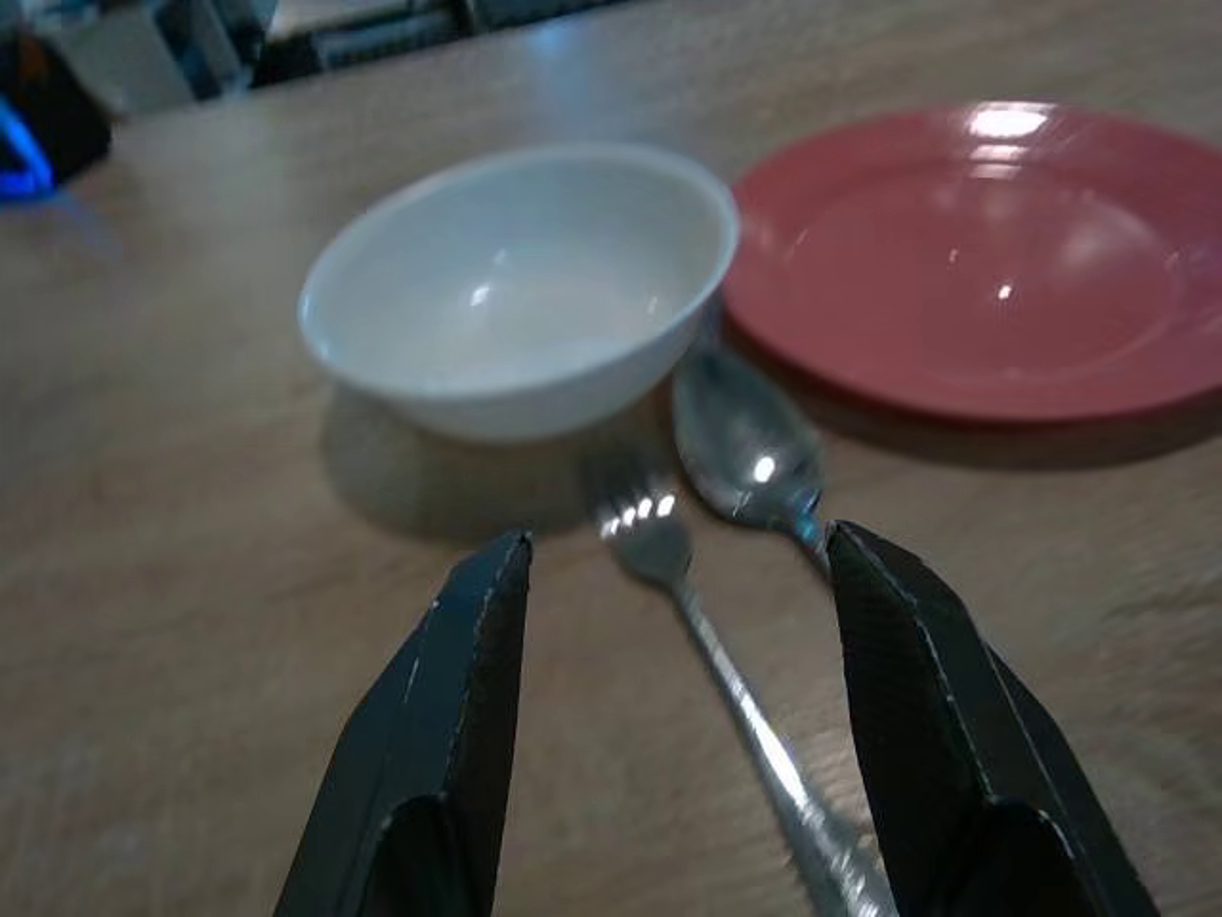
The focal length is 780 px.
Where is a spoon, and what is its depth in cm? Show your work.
Location: (749, 447)
Endpoints: (674, 378), (820, 523)
Span in the image = √((820 - 674)² + (523 - 378)²) = 206 px
True span ≈ 6.8 cm
Distance = focal length · true span / span in the image = 780 · 6.8 / 206 = 25.7 cm
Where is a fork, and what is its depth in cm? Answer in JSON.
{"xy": [846, 887], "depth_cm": 16.5}
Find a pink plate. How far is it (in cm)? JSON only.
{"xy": [936, 281], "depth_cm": 29.8}
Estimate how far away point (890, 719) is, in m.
0.09
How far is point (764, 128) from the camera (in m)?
0.41
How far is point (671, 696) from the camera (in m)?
0.20
